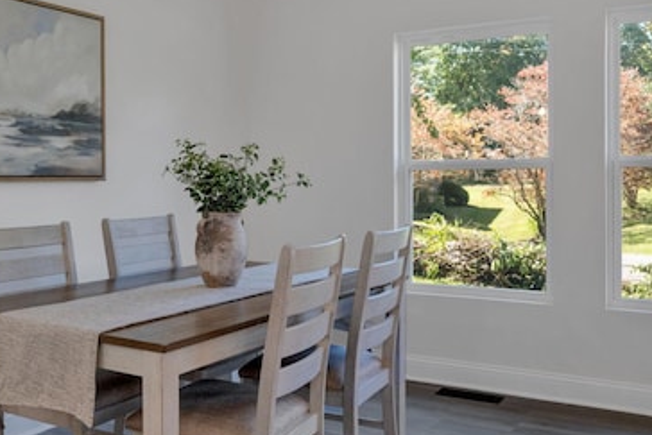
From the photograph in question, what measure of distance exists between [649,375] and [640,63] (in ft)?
5.17

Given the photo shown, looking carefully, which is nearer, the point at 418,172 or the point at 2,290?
the point at 2,290

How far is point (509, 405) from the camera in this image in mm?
3997

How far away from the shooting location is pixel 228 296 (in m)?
2.56

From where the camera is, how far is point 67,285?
8.90 ft

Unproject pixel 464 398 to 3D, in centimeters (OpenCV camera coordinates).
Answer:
(74, 96, 411)

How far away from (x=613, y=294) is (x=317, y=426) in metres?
2.19

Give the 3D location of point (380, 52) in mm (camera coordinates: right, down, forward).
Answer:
(327, -999, 4503)

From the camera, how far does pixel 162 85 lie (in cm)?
420

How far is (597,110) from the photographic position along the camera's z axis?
3.95 m

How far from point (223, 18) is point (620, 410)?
10.5ft

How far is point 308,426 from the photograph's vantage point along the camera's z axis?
2.37m

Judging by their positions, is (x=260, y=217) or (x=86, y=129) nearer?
(x=86, y=129)

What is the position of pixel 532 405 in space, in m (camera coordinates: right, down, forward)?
(1.07, 0.97, 4.01)

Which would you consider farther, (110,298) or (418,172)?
(418,172)

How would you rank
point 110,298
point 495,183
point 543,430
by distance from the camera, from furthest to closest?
point 495,183
point 543,430
point 110,298

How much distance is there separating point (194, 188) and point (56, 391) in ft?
2.97

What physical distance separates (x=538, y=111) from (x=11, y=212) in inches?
110

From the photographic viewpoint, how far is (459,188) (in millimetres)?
4409

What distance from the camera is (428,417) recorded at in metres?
3.76

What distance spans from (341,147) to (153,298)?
7.80 feet

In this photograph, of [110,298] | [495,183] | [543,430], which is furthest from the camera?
[495,183]

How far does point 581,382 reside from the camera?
404cm
